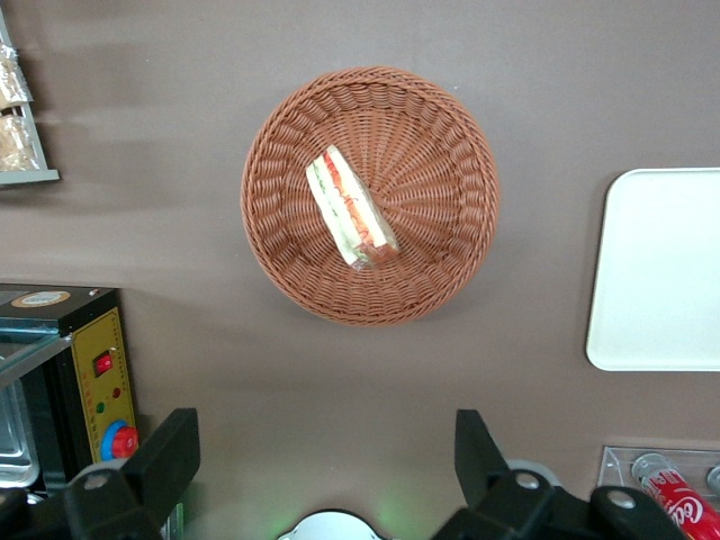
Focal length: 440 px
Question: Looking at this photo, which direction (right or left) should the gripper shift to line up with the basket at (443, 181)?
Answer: right

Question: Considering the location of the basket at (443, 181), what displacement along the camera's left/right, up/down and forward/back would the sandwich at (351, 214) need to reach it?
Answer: 10.8 cm to the right, 4.9 cm up, 6.9 cm forward

